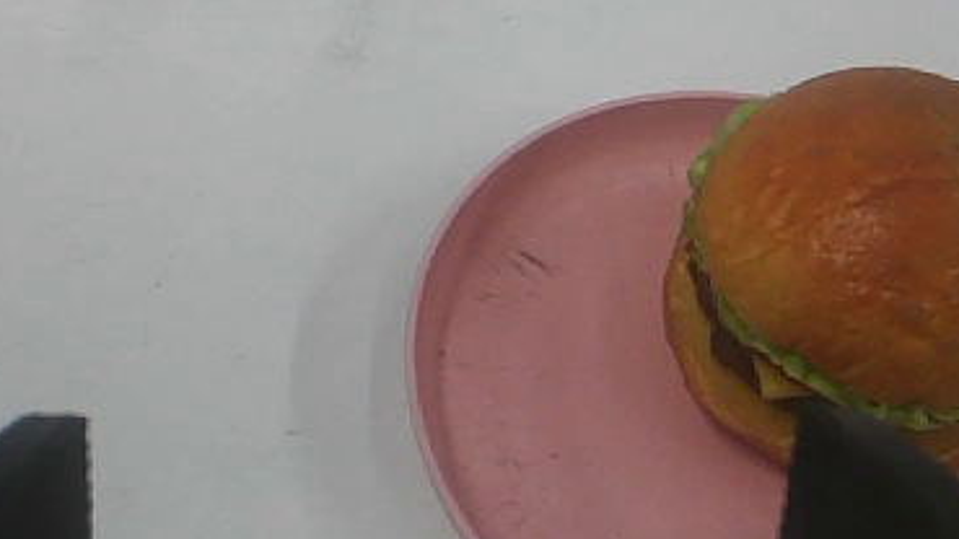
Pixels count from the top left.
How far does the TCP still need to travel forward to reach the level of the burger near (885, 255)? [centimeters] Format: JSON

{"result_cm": 18.7}

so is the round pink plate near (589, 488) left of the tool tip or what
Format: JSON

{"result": false}

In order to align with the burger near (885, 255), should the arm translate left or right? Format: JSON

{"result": "right"}

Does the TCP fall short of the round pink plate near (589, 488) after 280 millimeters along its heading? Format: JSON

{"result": false}

